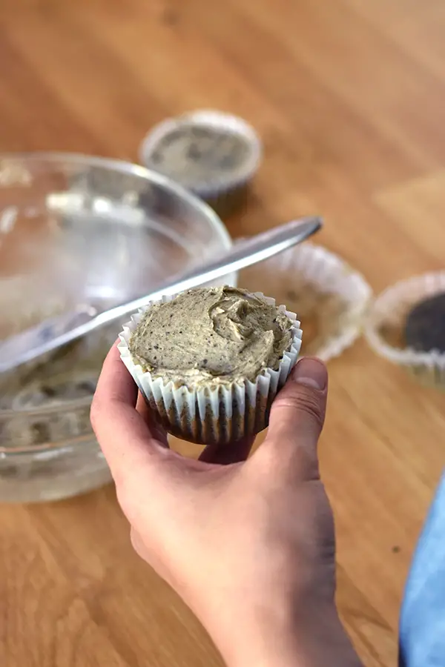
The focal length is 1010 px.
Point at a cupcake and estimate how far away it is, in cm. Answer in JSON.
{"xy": [211, 360], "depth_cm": 38.5}
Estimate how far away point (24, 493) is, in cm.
49.1
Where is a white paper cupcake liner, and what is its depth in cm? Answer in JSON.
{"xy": [216, 398], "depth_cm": 38.2}
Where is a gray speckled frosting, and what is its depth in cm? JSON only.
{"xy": [211, 336], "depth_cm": 38.5}
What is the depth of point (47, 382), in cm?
52.3
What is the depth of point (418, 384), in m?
0.55
